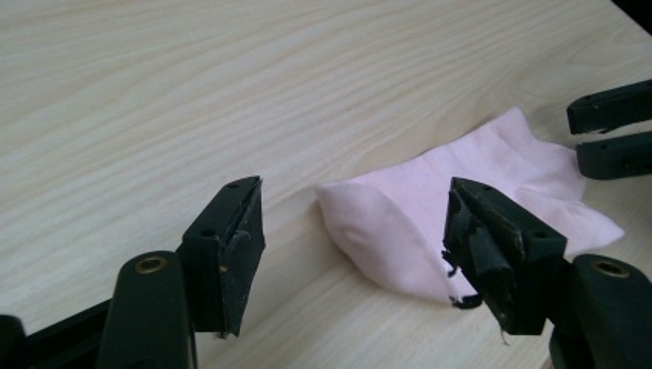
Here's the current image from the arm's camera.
The surface at (522, 314) lies at roughly 71 millimeters from the camera.
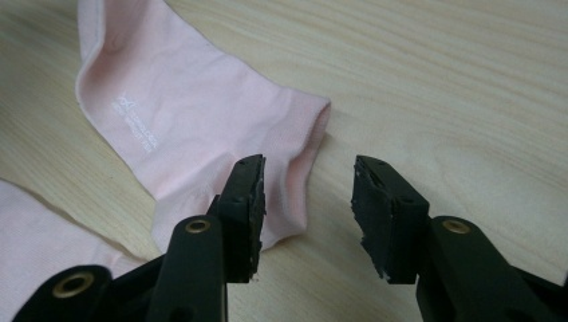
The surface at (249, 183) lies at roughly 80 millimeters from the camera.
